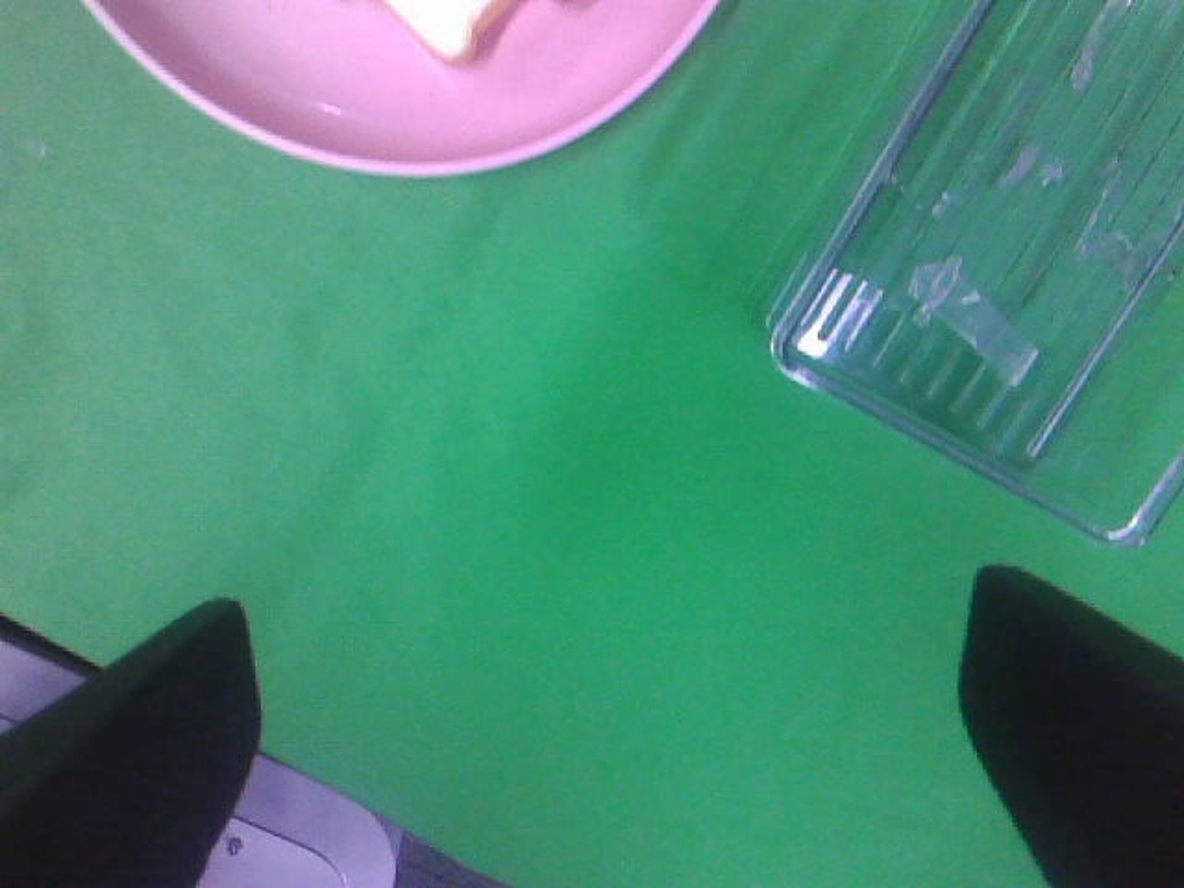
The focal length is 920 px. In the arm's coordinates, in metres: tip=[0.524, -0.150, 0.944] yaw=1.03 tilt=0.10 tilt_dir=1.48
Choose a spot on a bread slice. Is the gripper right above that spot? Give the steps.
Bread slice: at (450, 32)
Going straight down, the gripper lands at: (524, 318)
Gap right in the image ≈ -0.020 m
Gap up in the image ≈ 0.086 m
Image right, in the arm's axes = (cos(yaw), sin(yaw)) = (cos(1.03), sin(1.03)) = (0.515, 0.857)
Image up, in the arm's axes = (-sin(yaw), cos(yaw)) = (-0.857, 0.515)
Move = gap right × image right + gap up × image up = -0.020 × (0.515, 0.857) + 0.086 × (-0.857, 0.515) = (-0.084, 0.027) m
New position = tip + move = (0.524, -0.150) + (-0.084, 0.027) = (0.440, -0.123) m
Distance to move = √((-0.084)² + 0.027²) = 0.088 m
Lined up (within 0.02 m)? 0.088 ≥ 0.02, so no
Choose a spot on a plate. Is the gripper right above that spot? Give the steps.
Plate: at (326, 82)
Going straight down, the gripper lands at: (524, 318)
Gap right in the image ≈ -0.057 m
Gap up in the image ≈ 0.072 m
Image right, in the arm's axes = (cos(yaw), sin(yaw)) = (cos(1.03), sin(1.03)) = (0.515, 0.857)
Image up, in the arm's axes = (-sin(yaw), cos(yaw)) = (-0.857, 0.515)
Move = gap right × image right + gap up × image up = -0.057 × (0.515, 0.857) + 0.072 × (-0.857, 0.515) = (-0.091, -0.012) m
New position = tip + move = (0.524, -0.150) + (-0.091, -0.012) = (0.433, -0.162) m
Distance to move = √((-0.091)² + (-0.012)²) = 0.092 m
Lined up (within 0.02 m)? 0.092 ≥ 0.02, so no
